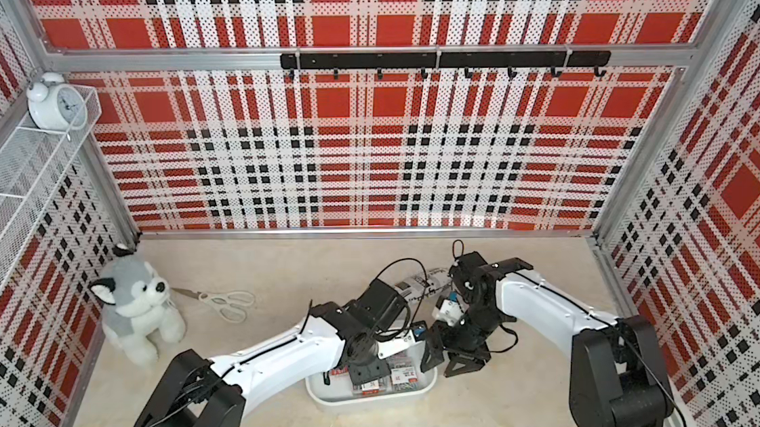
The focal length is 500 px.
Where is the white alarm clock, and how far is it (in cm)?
(53, 104), 81.0 cm
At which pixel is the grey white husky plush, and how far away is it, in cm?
(141, 316), 93.6 cm
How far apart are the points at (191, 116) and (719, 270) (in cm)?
105.4
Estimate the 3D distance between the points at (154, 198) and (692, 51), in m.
1.16
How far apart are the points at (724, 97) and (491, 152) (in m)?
0.42
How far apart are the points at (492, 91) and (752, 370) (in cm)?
67.4
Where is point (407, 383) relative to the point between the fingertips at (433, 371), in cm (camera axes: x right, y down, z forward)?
-4.7, 2.4, 1.4
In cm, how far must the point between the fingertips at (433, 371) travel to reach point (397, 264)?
27.2
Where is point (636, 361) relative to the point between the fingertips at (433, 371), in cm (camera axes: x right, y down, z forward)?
17.6, -7.7, -35.3
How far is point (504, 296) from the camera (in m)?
0.71
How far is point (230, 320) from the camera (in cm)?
107.0
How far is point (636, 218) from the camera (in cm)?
115.5
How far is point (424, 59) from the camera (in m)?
0.90
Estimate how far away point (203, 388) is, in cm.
53.4
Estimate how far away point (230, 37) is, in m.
0.90
